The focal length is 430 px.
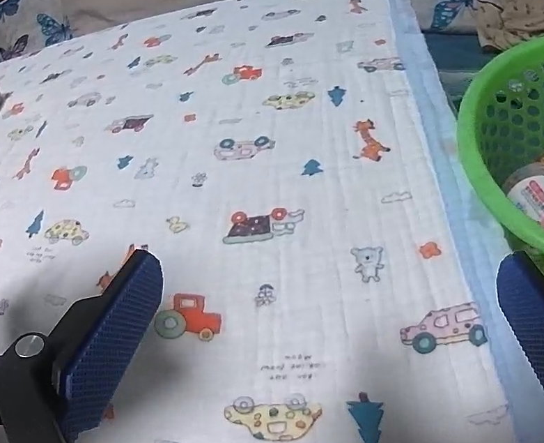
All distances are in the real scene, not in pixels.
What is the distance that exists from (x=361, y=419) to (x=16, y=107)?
615mm

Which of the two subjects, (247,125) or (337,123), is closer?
(337,123)

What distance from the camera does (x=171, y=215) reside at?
0.329 meters

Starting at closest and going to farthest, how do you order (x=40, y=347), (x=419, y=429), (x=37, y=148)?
(x=40, y=347)
(x=419, y=429)
(x=37, y=148)

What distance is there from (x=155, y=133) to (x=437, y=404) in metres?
0.342

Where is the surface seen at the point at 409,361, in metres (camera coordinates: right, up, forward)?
(0.071, -0.078, 0.215)

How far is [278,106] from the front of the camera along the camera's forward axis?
0.395 m

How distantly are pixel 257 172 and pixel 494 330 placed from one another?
21.2cm

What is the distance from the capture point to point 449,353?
0.691ft

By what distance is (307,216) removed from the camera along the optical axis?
298 mm

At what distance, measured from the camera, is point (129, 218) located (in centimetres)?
33.7

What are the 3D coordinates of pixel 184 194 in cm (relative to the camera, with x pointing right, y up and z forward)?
(-7.0, 2.0, 34.1)

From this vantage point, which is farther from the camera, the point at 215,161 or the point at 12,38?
the point at 12,38

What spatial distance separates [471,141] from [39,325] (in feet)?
1.122

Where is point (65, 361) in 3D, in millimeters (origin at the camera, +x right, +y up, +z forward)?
(-42, -30, 77)

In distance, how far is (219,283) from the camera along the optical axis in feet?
0.914

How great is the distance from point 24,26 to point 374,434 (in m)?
1.628

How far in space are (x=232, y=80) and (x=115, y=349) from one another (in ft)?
1.297

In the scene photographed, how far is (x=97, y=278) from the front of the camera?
0.303 meters

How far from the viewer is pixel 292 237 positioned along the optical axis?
28.9cm

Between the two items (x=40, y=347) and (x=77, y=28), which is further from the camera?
(x=77, y=28)

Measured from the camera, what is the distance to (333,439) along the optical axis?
0.198 m

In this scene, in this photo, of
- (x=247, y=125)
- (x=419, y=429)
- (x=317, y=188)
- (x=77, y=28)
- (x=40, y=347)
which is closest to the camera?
(x=40, y=347)
